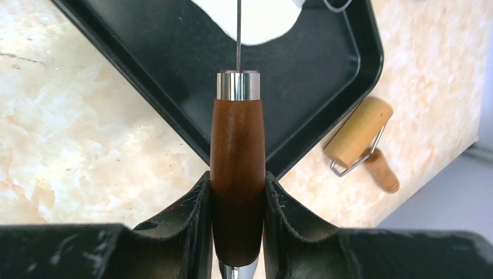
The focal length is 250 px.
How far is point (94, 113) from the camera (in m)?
0.21
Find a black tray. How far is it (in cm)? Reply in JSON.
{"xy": [167, 46], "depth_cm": 21.5}
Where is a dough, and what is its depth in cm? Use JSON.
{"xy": [269, 15], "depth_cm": 23.5}
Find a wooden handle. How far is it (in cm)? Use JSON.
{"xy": [375, 164], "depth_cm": 35.5}
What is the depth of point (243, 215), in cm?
11.8
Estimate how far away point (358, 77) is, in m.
0.32
